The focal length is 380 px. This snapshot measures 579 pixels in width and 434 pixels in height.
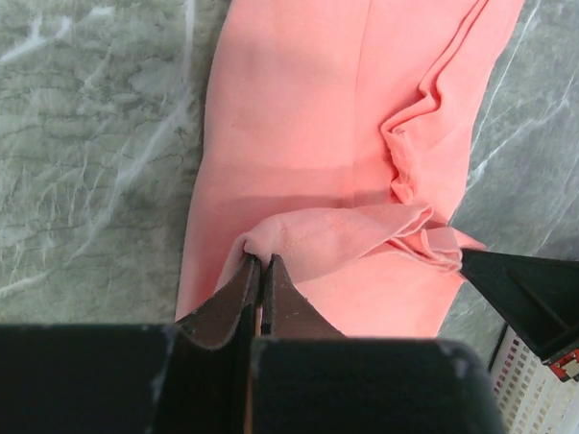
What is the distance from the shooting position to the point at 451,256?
264 mm

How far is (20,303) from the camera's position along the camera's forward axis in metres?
0.150

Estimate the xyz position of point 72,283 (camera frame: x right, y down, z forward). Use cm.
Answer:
(-9.4, 2.9, 16.0)

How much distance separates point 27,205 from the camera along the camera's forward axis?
14.1cm

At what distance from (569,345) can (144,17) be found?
27.5cm

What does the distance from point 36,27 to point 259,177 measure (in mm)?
103

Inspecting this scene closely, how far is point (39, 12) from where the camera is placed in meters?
0.125

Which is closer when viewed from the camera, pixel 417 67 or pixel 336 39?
pixel 336 39

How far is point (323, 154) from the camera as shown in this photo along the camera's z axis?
0.200 metres

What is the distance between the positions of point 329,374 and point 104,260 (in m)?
0.158

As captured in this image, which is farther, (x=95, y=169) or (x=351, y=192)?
(x=351, y=192)

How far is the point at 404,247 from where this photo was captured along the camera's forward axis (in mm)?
241

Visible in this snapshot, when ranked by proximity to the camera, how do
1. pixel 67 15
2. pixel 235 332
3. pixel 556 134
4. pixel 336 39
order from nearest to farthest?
pixel 235 332 → pixel 67 15 → pixel 336 39 → pixel 556 134

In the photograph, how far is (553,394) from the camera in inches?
16.51

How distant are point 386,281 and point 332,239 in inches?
3.92

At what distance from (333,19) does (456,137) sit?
0.132 metres

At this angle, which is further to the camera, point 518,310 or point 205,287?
point 518,310

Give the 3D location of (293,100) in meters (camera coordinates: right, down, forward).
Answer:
(0.002, -0.056, 0.179)

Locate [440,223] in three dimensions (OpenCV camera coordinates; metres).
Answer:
(0.113, 0.005, 0.282)

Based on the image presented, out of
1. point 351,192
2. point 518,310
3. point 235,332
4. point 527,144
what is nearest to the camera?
point 235,332

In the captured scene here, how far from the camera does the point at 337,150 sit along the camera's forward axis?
0.672ft

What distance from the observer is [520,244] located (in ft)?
1.400

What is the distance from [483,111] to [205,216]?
0.794 ft
